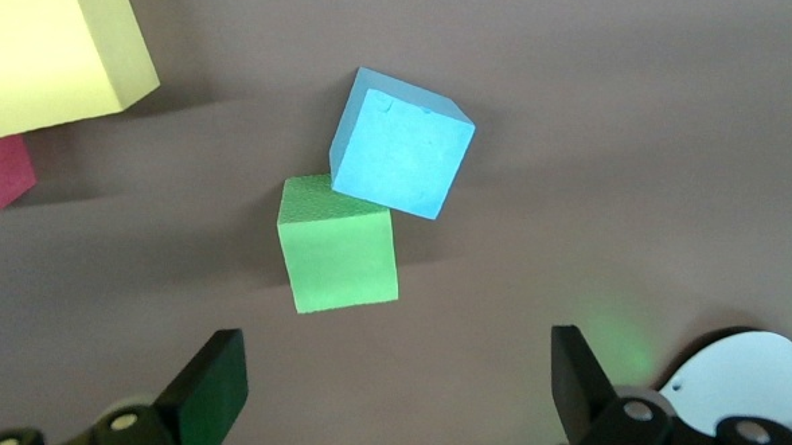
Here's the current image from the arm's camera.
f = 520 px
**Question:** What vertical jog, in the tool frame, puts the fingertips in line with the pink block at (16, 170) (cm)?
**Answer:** 3.2 centimeters up

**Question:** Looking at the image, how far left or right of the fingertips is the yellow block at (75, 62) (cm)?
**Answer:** 14.8 centimeters to the left

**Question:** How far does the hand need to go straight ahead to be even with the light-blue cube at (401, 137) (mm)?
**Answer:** 112 millimeters

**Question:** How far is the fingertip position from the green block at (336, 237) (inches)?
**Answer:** 4.8 inches

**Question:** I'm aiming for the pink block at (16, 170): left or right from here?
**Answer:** left

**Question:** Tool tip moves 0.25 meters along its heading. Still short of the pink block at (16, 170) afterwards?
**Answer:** nope

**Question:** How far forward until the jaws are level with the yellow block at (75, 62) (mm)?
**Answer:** 79 millimeters

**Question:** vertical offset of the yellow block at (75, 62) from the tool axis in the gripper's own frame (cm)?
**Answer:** 8.9 centimeters up

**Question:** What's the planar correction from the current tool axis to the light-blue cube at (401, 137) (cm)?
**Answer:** 0.5 centimeters to the left / 5.1 centimeters up

